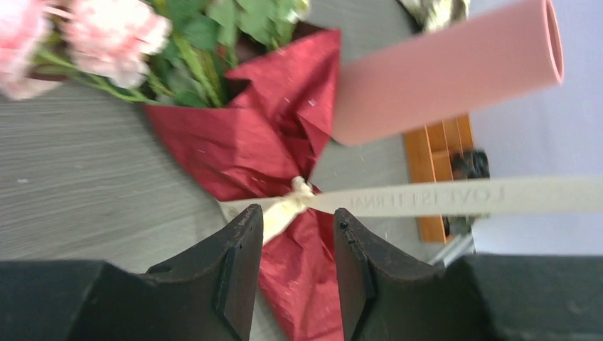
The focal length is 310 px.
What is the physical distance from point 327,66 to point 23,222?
1.024 ft

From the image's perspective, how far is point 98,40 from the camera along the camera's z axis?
21.2 cm

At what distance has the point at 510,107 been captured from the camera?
0.706 m

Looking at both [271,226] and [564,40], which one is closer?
[271,226]

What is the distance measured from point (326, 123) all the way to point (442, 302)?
321mm

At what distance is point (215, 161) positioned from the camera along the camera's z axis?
0.281 m

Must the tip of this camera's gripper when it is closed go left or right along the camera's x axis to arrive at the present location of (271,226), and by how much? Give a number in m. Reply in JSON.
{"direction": "left", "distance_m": 0.025}

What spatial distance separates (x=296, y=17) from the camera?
37.2cm

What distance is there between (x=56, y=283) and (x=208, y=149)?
25.5 centimetres

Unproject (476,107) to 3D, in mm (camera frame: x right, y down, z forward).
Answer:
(194, -72, 339)

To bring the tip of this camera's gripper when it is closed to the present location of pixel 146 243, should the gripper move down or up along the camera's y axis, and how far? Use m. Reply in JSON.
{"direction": "down", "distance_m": 0.047}

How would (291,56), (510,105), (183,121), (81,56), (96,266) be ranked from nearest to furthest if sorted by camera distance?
1. (96,266)
2. (81,56)
3. (183,121)
4. (291,56)
5. (510,105)

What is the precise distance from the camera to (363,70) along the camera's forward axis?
390 mm

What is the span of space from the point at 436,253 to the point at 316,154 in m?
0.480

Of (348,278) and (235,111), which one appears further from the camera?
(235,111)

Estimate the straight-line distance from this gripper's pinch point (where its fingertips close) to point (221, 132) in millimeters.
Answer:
147

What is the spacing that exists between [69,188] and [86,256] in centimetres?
5.7

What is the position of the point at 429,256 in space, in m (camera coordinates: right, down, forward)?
(0.272, 0.177, 0.648)

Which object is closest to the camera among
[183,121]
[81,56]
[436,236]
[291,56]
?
[81,56]

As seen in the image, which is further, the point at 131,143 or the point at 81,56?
the point at 131,143

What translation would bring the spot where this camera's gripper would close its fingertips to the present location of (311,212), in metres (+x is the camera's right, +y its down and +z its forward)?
(0.014, 0.027, 0.203)

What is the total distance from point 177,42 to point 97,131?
0.104m

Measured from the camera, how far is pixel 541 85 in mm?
292

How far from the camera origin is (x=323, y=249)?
362 mm

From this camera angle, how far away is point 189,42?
0.930 ft

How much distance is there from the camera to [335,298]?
38.8 cm

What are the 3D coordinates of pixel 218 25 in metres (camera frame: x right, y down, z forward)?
(-0.083, -0.148, 0.308)
